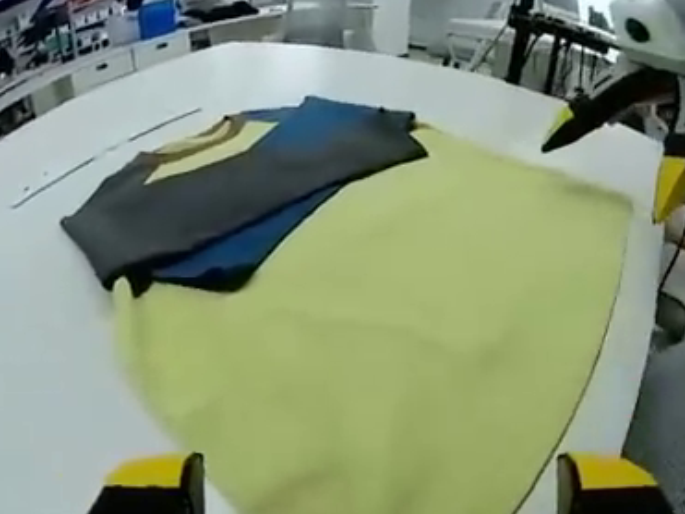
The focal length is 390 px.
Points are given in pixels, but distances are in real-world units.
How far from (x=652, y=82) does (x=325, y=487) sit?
360 mm

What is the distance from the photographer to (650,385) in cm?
16.3

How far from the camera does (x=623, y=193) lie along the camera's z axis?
31.0cm

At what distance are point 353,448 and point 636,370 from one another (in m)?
0.157

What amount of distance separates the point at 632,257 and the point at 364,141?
0.257m

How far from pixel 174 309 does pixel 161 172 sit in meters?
0.190

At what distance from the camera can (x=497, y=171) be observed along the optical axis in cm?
32.5

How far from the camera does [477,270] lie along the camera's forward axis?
0.224 m

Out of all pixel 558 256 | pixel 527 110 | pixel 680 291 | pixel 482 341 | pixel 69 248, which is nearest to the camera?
pixel 482 341

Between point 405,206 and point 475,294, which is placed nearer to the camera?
point 475,294

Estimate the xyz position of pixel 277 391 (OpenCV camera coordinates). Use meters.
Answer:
(-0.030, 0.059, 0.167)

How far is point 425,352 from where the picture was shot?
181 millimetres

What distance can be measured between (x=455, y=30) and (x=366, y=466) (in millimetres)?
2418

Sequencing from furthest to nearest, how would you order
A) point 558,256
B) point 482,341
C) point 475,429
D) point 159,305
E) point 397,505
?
1. point 558,256
2. point 159,305
3. point 482,341
4. point 475,429
5. point 397,505

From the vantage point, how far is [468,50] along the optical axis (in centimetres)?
261.0

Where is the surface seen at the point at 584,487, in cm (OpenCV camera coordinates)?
(6.1, 5.7, 7.2)

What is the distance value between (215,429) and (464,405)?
0.111 meters

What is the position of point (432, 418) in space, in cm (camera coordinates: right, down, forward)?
(3.8, 6.9, 15.3)

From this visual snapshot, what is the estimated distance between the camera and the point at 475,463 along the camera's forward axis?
0.135 m

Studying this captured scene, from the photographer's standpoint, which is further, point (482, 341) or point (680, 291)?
point (680, 291)

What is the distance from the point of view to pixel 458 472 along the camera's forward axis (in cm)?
13.3

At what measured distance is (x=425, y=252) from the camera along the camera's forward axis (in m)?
0.238

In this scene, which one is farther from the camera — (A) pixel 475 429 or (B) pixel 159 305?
(B) pixel 159 305
